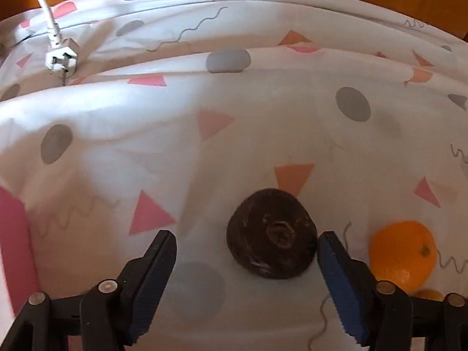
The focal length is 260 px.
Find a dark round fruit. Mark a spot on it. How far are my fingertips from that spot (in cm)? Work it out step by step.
Where the fingertips would meet: at (244, 233), depth: about 13.1 cm
Dark round fruit: at (272, 236), depth: about 11.1 cm
Forward = object depth - fingertip depth = 11.1 - 13.1 = -2.0 cm
Right of the fingertips: about 1.2 cm
Down from the fingertips: about -0.4 cm
Total distance = sqrt(forward^2 + right^2 + down^2) = sqrt((-2.0)^2 + 1.2^2 + (-0.4)^2) = 2.4 cm
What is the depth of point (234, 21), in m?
0.209
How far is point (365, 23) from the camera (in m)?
0.224
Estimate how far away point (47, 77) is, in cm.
17.6
